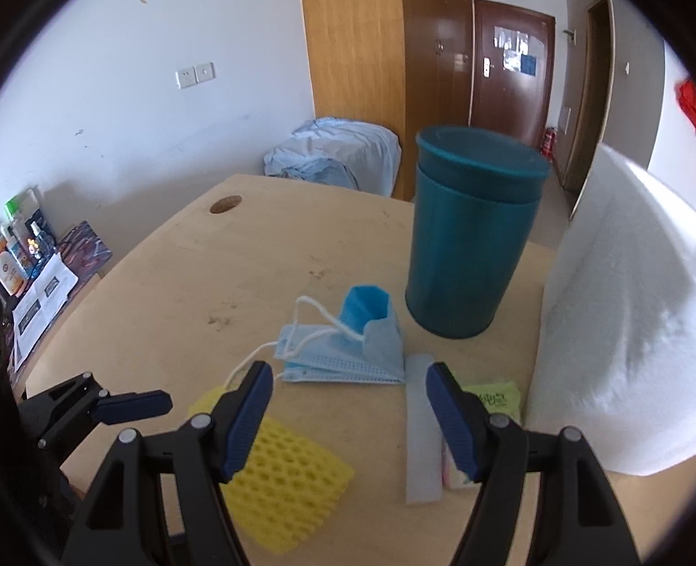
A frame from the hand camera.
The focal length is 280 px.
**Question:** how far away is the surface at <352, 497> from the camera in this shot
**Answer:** Roughly 13.3 cm.

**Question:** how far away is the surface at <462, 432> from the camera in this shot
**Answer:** Roughly 7.1 cm.

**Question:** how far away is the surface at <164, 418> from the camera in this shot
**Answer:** Roughly 16.9 cm.

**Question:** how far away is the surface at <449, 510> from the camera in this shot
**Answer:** Roughly 11.9 cm.

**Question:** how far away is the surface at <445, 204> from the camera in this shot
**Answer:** Roughly 14.2 cm.

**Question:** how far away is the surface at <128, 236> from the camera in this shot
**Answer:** Roughly 81.1 cm.

